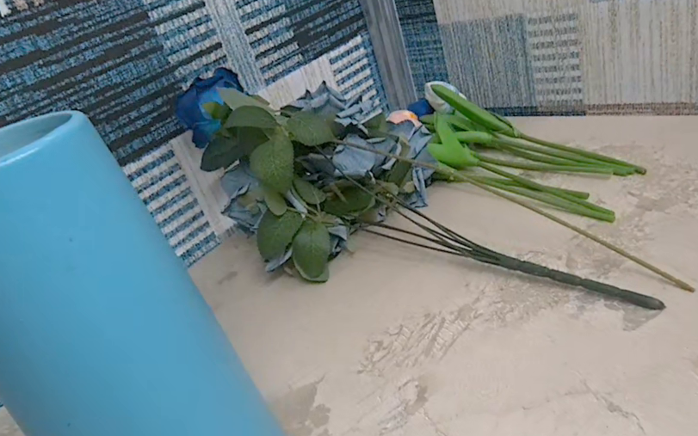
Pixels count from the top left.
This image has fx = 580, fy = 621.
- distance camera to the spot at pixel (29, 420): 25 centimetres
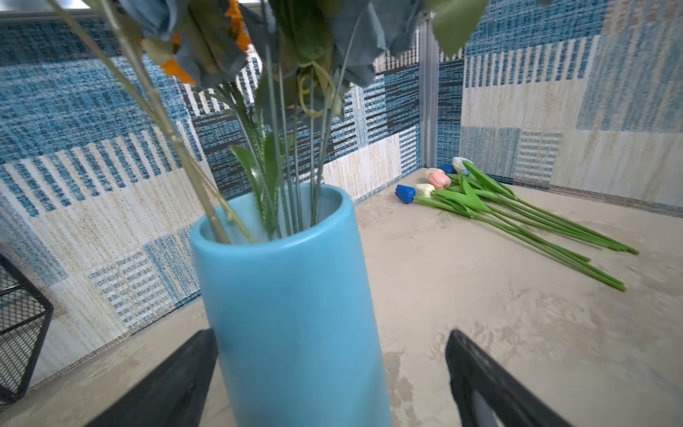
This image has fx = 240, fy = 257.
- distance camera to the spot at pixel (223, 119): 39 centimetres
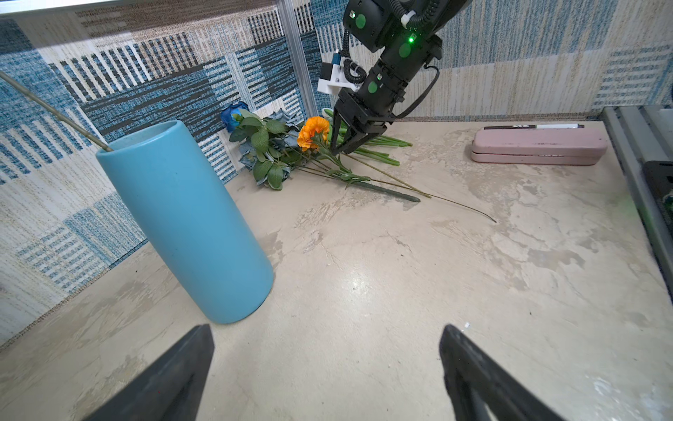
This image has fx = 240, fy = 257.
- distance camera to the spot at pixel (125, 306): 37 centimetres
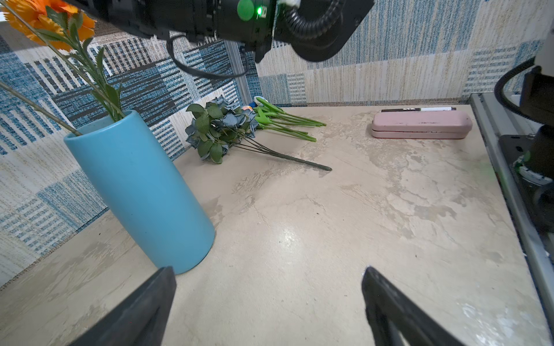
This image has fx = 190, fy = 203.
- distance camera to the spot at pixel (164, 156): 25 centimetres
